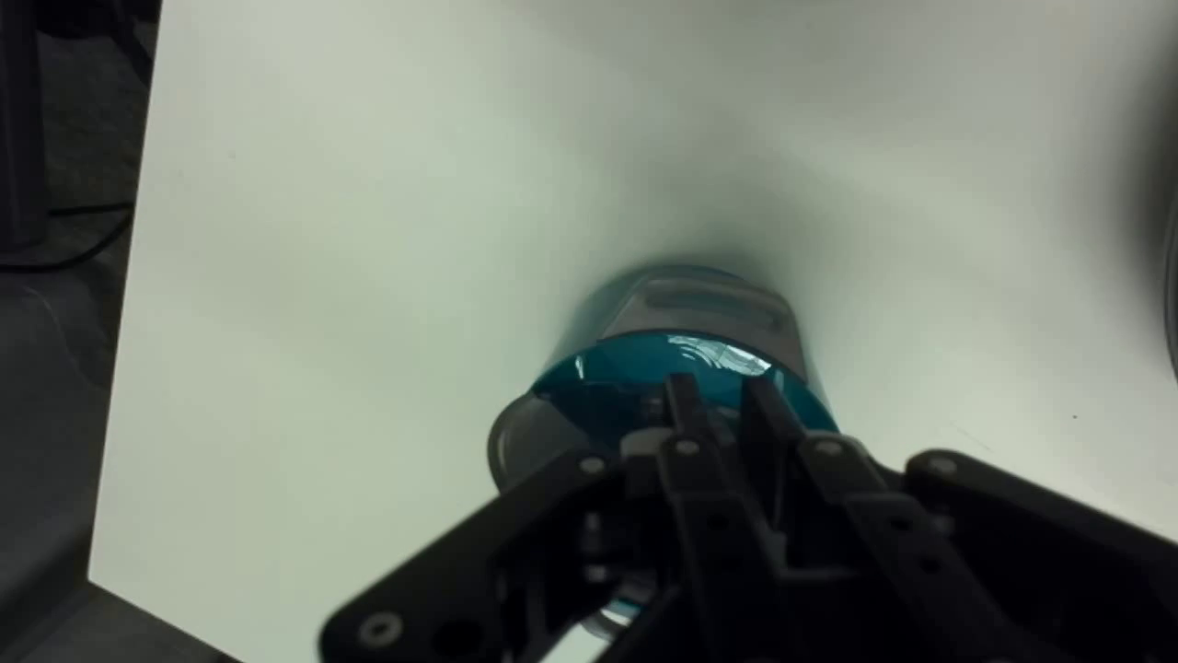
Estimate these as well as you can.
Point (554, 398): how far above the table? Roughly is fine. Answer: Relative to the table, the height of point (554, 398) is 10 cm.
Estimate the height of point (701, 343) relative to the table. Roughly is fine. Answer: Point (701, 343) is 9 cm above the table.
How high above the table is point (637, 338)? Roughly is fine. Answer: Point (637, 338) is 9 cm above the table.
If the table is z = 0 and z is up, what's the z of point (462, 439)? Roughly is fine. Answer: Relative to the table, the height of point (462, 439) is 0 cm.
